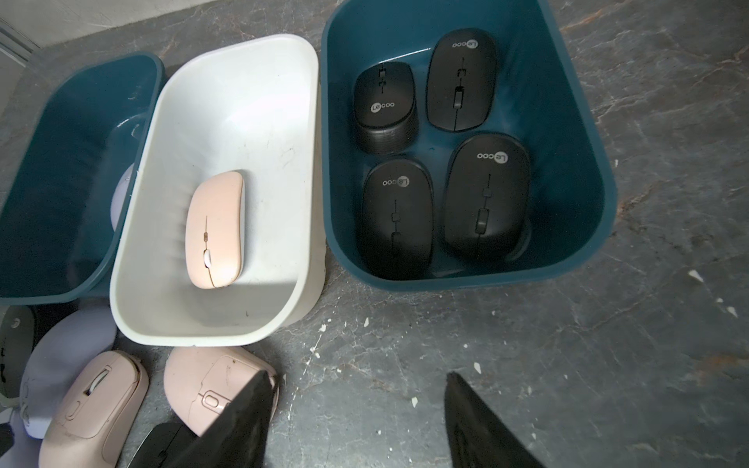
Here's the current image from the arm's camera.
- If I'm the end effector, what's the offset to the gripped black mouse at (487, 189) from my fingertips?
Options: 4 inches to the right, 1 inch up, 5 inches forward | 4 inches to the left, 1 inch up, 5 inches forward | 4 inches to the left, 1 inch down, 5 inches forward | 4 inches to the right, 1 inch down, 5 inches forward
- 4 inches to the right, 1 inch up, 5 inches forward
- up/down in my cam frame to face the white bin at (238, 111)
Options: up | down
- up
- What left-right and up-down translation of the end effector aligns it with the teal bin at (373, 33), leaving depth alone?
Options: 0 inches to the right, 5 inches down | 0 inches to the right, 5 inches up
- 0 inches to the right, 5 inches up
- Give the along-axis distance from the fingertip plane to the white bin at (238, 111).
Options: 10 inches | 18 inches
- 10 inches
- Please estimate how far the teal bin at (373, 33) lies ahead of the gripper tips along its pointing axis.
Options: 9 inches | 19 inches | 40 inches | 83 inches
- 9 inches
